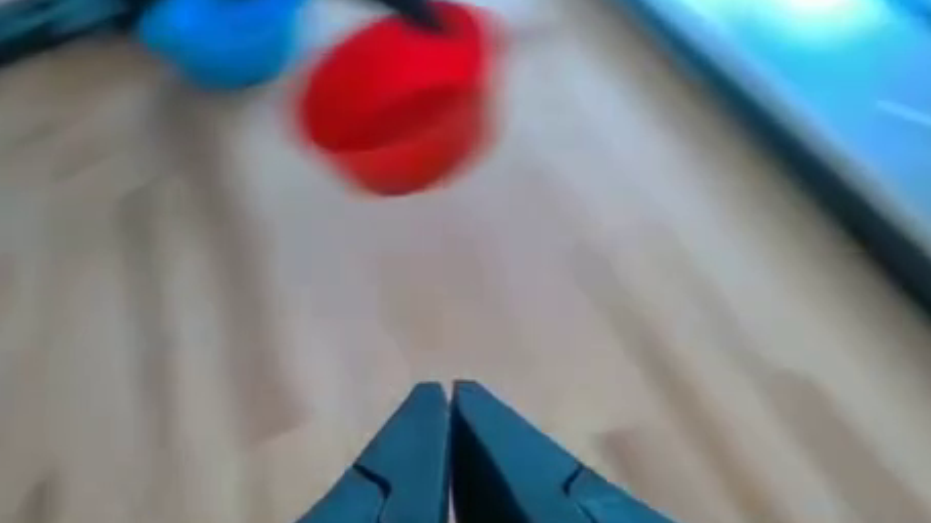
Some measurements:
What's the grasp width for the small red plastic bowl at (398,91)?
10.8 cm

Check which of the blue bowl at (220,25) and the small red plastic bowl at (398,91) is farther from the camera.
The blue bowl

